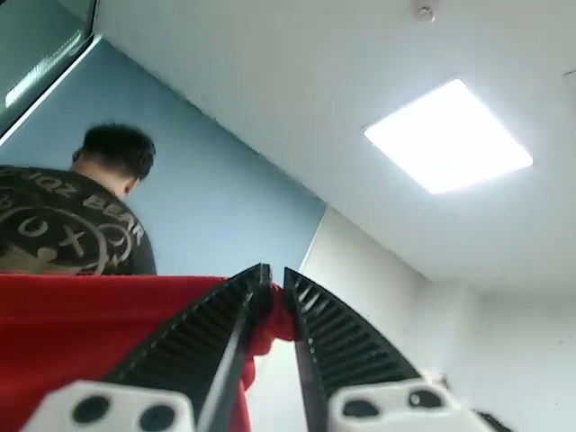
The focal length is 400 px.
- the spot at (207, 192) vs the spot at (521, 301) closest: spot at (207, 192)
- distance between the spot at (181, 95) and the spot at (431, 349) (m): 1.99
- camera range to the spot at (181, 95) (m): 2.02
- nearer item, the spot at (386, 195) vs the spot at (437, 303): spot at (386, 195)
- distance camera to the spot at (2, 88) (m): 1.47
